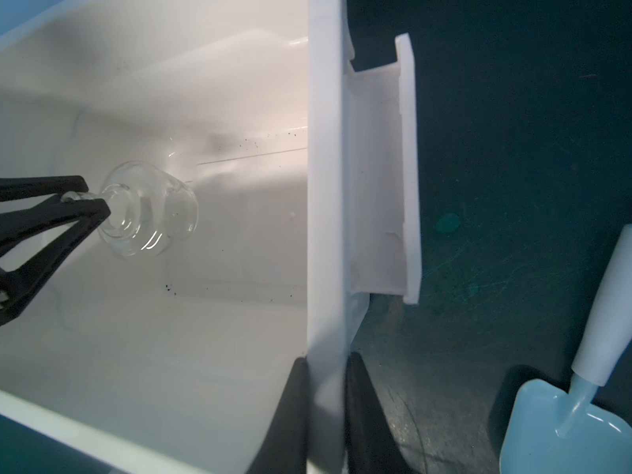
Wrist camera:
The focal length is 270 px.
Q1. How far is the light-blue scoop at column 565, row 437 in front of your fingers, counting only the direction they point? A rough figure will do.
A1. About 0.04m

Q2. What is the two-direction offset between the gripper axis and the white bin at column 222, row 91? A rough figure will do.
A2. 0.09m left, 0.07m up

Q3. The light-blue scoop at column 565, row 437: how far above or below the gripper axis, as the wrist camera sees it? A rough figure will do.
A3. 0.13m down

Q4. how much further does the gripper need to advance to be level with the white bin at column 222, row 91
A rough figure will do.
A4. About 0.20m

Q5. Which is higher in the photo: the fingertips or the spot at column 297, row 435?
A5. The fingertips

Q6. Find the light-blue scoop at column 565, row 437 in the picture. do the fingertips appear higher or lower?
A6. Higher

